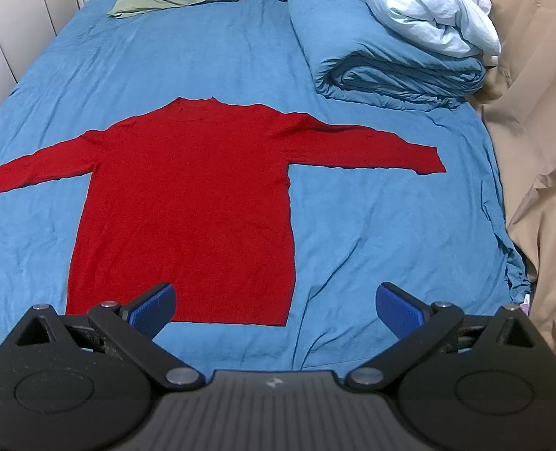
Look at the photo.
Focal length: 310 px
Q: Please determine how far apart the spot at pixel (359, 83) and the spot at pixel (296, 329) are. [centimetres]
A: 66.8 cm.
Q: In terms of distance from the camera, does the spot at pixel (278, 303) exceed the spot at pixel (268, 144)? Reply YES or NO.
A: NO.
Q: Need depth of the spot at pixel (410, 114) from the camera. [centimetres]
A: 84.1 cm.
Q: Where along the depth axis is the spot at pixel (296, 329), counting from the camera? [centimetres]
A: 51.0 cm.
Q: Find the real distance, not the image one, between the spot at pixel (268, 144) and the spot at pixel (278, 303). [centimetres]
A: 37.3 cm.
